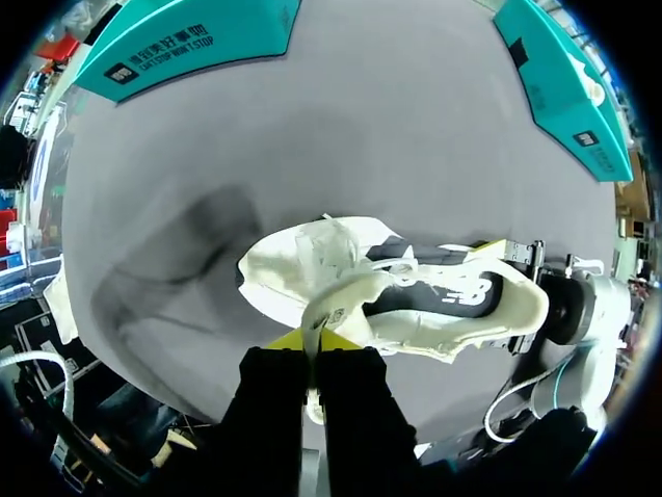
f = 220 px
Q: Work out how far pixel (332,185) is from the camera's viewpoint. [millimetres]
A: Close to 221 millimetres.
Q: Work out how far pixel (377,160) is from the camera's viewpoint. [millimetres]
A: Close to 217 millimetres.
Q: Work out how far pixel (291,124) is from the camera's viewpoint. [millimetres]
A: Close to 212 millimetres.
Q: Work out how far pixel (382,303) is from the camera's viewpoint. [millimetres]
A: Close to 199 millimetres.
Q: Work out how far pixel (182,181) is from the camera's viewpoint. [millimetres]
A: Close to 221 millimetres.
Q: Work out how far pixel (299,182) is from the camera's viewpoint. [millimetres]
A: Close to 221 millimetres.
